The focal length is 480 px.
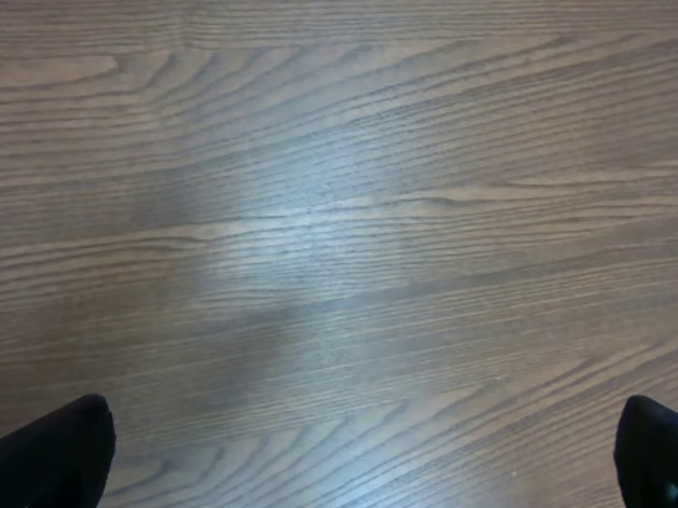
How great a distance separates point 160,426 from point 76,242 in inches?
5.52

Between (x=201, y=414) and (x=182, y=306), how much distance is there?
0.260 ft

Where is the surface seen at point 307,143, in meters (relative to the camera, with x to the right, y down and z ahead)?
(-0.023, -0.083, 0.363)

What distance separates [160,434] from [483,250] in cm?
28.4

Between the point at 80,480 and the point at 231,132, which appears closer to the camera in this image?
the point at 80,480

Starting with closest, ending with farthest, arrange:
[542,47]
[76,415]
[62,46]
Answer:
[76,415] → [62,46] → [542,47]

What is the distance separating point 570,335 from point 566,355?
0.056 ft

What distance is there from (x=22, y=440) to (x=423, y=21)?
39.2 centimetres

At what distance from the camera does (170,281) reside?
1.130 ft

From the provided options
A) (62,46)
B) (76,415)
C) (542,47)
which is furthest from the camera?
(542,47)

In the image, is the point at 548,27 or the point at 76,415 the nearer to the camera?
the point at 76,415

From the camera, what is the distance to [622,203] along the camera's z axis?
421mm

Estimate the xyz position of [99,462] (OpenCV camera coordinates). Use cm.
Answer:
(-4.7, 4.1, 9.5)

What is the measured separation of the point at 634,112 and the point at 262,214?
0.347 metres

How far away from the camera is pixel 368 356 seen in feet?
1.227

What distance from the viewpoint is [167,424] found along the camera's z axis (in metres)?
0.344

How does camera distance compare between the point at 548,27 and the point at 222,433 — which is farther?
the point at 548,27

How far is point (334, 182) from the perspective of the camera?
1.206 feet

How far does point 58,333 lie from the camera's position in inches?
12.99

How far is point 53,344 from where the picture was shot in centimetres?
32.9

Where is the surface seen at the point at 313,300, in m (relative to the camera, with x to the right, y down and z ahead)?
(-0.019, 0.035, 0.365)

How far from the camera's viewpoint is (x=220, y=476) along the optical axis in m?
0.352

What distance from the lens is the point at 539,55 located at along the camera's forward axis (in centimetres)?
40.3
